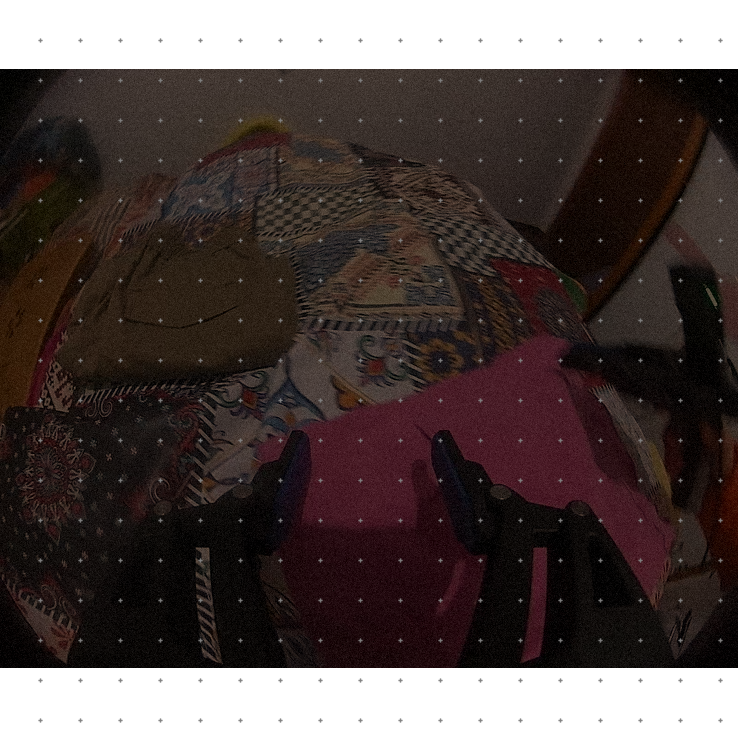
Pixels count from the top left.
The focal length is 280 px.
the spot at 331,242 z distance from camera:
29.1 cm.
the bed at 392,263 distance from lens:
26.6 cm.
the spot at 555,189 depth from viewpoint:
151.9 cm.
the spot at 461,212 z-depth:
40.2 cm.
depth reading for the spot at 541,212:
173.6 cm.
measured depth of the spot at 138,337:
18.3 cm.
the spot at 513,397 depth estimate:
18.9 cm.
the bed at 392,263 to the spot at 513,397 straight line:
16.9 cm.
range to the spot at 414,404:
18.1 cm.
